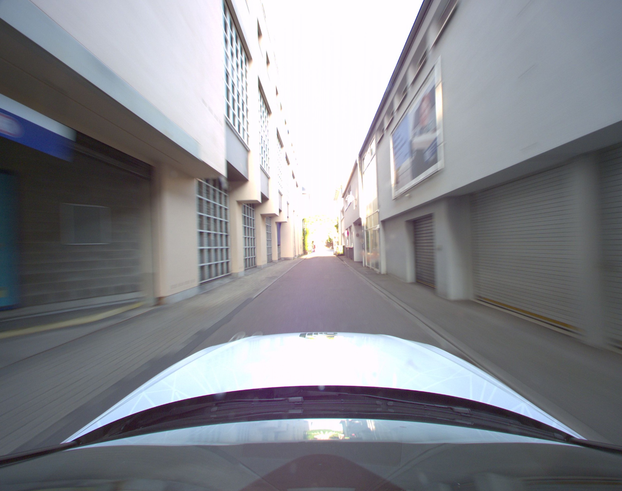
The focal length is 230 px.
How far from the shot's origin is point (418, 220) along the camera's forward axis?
846cm

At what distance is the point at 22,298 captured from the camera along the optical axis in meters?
4.52

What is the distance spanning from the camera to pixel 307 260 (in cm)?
2469

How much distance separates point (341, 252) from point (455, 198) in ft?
79.2

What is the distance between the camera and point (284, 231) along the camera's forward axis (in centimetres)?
2507

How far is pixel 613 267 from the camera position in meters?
3.09

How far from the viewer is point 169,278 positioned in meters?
5.99

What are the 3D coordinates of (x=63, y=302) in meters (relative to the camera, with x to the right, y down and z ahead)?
(-5.31, 1.21, 4.91)

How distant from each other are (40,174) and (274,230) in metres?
16.0

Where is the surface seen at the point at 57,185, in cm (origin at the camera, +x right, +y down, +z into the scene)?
(-540, -121, 488)

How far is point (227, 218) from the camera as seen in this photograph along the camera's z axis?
11.0m

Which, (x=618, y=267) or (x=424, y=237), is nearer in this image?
(x=618, y=267)

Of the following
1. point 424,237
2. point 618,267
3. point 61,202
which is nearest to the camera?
point 618,267

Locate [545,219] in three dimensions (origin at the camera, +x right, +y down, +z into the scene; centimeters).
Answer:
(394, -42, 398)

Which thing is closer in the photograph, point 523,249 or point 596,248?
point 596,248

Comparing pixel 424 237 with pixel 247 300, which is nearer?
pixel 247 300

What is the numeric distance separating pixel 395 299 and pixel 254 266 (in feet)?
34.2

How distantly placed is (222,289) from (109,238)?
144 inches

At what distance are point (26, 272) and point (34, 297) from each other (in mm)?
514

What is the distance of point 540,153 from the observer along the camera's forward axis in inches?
124

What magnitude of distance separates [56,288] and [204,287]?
3771mm

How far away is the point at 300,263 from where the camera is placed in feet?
65.0

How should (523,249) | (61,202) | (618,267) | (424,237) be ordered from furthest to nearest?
(424,237), (61,202), (523,249), (618,267)
